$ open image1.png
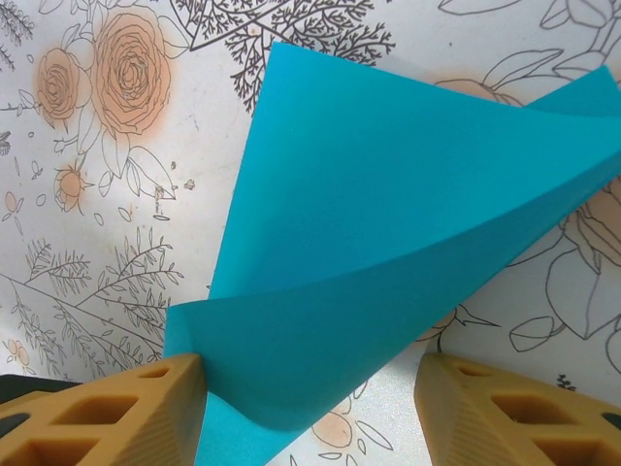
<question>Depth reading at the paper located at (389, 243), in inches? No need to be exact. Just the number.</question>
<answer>3</answer>
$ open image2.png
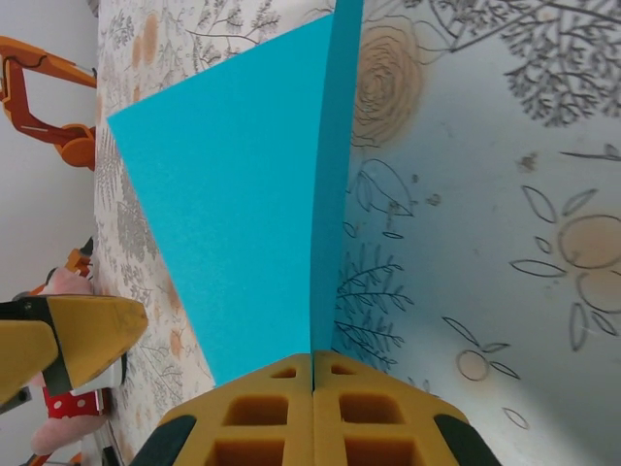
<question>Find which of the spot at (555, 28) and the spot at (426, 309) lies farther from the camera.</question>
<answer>spot at (426, 309)</answer>
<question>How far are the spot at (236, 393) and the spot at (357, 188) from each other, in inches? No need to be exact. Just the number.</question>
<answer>3</answer>
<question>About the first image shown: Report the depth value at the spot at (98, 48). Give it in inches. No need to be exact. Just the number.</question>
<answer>5</answer>
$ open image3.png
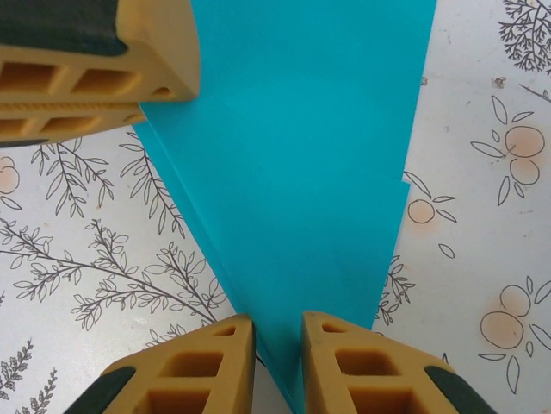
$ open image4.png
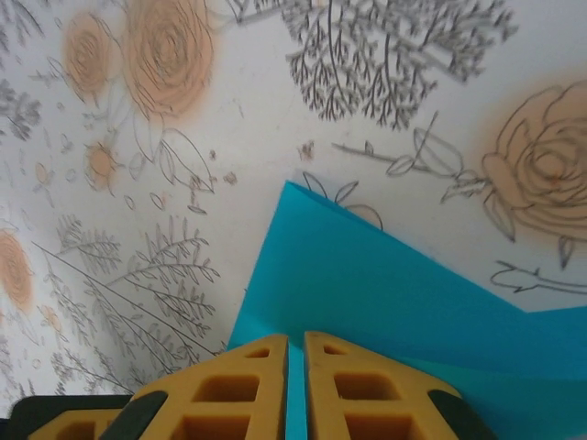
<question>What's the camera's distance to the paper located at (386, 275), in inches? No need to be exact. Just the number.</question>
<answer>3</answer>
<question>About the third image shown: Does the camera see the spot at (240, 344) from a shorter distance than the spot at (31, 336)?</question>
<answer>yes</answer>
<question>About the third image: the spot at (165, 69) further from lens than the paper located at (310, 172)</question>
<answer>no</answer>
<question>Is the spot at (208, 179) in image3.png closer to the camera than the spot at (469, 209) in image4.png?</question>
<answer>no</answer>
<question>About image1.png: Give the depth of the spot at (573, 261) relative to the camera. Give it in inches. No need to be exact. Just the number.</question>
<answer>3</answer>
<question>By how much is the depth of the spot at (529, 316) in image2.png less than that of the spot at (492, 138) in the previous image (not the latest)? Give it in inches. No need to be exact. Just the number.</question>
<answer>1</answer>
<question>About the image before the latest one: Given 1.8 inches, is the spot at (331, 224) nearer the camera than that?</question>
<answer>no</answer>
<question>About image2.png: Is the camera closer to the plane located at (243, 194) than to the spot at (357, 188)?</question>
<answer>yes</answer>
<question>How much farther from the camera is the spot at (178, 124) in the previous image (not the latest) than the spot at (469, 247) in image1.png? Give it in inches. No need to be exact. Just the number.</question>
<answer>1</answer>
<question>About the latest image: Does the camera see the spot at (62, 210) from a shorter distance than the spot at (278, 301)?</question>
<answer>no</answer>
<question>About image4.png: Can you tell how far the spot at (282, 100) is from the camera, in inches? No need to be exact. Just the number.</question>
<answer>3</answer>
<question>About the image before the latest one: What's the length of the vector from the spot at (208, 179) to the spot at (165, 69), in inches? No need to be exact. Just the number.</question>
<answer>2</answer>
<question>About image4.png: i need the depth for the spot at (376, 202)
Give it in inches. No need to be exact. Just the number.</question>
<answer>3</answer>
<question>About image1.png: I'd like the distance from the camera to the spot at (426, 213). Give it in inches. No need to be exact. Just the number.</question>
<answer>3</answer>
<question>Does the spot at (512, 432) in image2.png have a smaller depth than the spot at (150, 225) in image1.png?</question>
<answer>yes</answer>
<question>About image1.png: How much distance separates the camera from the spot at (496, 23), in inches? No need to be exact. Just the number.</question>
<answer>3</answer>
